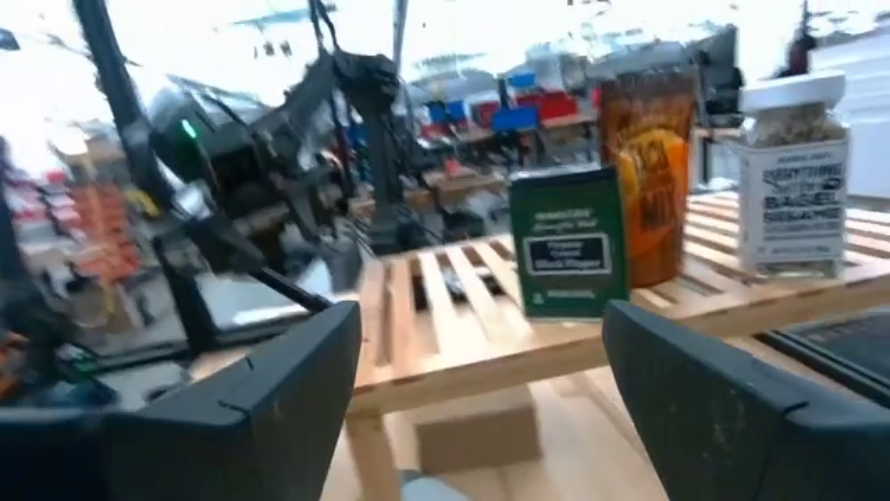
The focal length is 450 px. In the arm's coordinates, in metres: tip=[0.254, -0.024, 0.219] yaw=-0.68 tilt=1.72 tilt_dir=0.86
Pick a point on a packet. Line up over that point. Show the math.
Packet: pixel (647, 105)
Going straight down, the gripper lands: below the image
Offset right in the image ~ 0.117 m
Offset up in the image ~ 0.167 m
Image right, in the arm's axes = (cos(yaw), sin(yaw)) = (cos(-0.68), sin(-0.68)) = (0.778, -0.629)
Image up, in the arm's axes = (-sin(yaw), cos(yaw)) = (0.629, 0.778)
Move = offset right * image right + offset up * image up = 0.117 * (0.778, -0.629) + 0.167 * (0.629, 0.778) = (0.196, 0.056) m
New position = tip + move = (0.254, -0.024) + (0.196, 0.056) = (0.450, 0.032) m
Distance to move = sqrt(0.196**2 + 0.056**2) = 0.204 m
Lined up to begin with (within 0.02 m)? 0.204 >= 0.02, so no
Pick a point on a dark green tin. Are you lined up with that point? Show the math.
Dark green tin: pixel (566, 216)
Going straight down, the gripper lands: below the image
Offset right in the image ~ 0.055 m
Offset up in the image ~ 0.131 m
Image right, in the arm's axes = (cos(yaw), sin(yaw)) = (cos(-0.68), sin(-0.68)) = (0.778, -0.629)
Image up, in the arm's axes = (-sin(yaw), cos(yaw)) = (0.629, 0.778)
Move = offset right * image right + offset up * image up = 0.055 * (0.778, -0.629) + 0.131 * (0.629, 0.778) = (0.125, 0.067) m
New position = tip + move = (0.254, -0.024) + (0.125, 0.067) = (0.379, 0.043) m
Distance to move = sqrt(0.125**2 + 0.067**2) = 0.142 m
Lined up (within 0.02 m)? 0.142 >= 0.02, so no
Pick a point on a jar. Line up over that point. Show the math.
Jar: pixel (796, 145)
Going straight down, the gripper lands: below the image
Offset right in the image ~ 0.180 m
Offset up in the image ~ 0.137 m
Image right, in the arm's axes = (cos(yaw), sin(yaw)) = (cos(-0.68), sin(-0.68)) = (0.778, -0.629)
Image up, in the arm's axes = (-sin(yaw), cos(yaw)) = (0.629, 0.778)
Move = offset right * image right + offset up * image up = 0.180 * (0.778, -0.629) + 0.137 * (0.629, 0.778) = (0.226, -0.007) m
New position = tip + move = (0.254, -0.024) + (0.226, -0.007) = (0.480, -0.031) m
Distance to move = sqrt(0.226**2 + (-0.007)**2) = 0.226 m
Lined up to begin with (within 0.02 m)? 0.226 >= 0.02, so no
